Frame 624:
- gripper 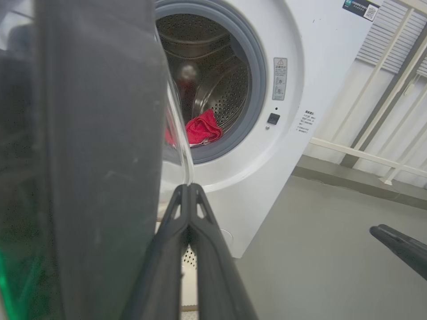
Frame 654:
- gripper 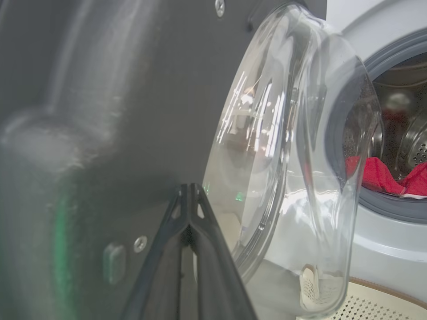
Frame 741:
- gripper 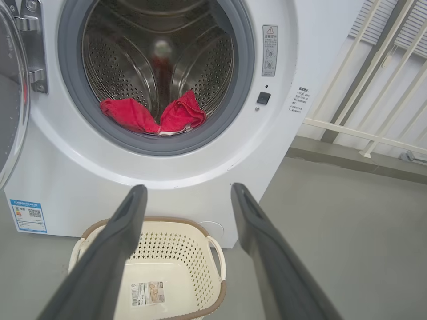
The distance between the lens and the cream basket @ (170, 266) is 21.7 inches.
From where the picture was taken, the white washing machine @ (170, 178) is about 19.3 inches away.
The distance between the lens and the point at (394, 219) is 42.5 inches.
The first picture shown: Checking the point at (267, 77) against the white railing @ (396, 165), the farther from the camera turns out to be the white railing @ (396, 165).
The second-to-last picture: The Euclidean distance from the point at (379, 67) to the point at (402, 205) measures 10.4 inches.
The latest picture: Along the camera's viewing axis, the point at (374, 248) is 34.4 inches out.
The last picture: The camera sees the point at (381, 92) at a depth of 53.1 inches.
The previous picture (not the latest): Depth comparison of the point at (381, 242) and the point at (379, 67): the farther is the point at (381, 242).
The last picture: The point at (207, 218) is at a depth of 21.9 inches.
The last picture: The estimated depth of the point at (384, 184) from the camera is 55.1 inches.
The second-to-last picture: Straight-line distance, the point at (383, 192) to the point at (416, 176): 3.0 inches.
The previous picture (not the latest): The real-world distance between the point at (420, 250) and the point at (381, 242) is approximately 2.5 inches.
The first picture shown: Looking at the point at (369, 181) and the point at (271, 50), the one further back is the point at (369, 181).
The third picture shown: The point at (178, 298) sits 19.5 inches from the camera.
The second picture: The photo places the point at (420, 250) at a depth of 17.6 inches.
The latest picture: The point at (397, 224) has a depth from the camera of 41.6 inches.
